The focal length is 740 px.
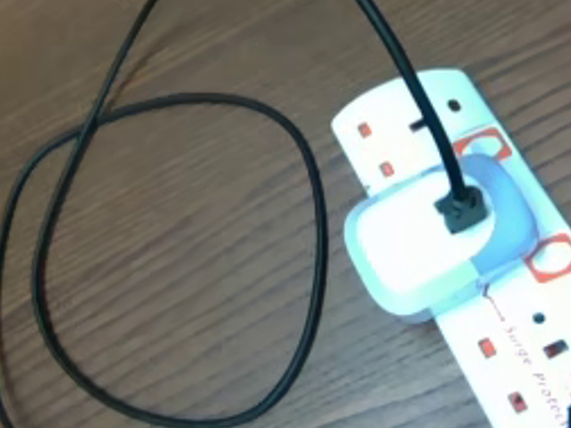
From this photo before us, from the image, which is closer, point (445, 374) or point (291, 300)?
point (445, 374)

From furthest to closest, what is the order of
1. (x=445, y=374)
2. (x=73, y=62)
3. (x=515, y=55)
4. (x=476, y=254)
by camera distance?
1. (x=73, y=62)
2. (x=515, y=55)
3. (x=445, y=374)
4. (x=476, y=254)

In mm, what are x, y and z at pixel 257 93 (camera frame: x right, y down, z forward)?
(-16, -66, 401)

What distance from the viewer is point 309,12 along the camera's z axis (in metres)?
0.404

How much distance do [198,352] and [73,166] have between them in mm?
138

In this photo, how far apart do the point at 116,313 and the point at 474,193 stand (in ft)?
0.672

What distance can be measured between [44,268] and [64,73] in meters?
0.126

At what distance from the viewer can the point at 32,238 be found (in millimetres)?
421

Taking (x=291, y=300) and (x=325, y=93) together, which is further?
(x=325, y=93)

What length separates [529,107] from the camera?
350 millimetres

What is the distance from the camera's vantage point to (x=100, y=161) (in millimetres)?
422

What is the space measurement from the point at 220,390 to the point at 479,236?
0.151 metres

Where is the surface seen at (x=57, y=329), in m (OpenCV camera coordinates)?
(-0.125, 0.063, 0.399)

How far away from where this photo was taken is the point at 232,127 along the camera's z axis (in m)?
0.399

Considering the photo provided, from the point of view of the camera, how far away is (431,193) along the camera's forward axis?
29.3 centimetres

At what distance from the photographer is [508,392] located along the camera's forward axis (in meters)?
0.296

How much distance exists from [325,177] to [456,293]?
0.107 metres

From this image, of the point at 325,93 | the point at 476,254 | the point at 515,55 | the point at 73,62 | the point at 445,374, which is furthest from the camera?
the point at 73,62

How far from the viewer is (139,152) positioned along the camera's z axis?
414mm

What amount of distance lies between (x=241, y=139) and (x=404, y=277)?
5.54 inches

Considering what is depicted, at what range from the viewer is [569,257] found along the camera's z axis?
305 mm

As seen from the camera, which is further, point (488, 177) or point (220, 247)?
point (220, 247)

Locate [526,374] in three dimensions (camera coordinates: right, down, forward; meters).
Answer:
(0.091, 0.061, 0.295)
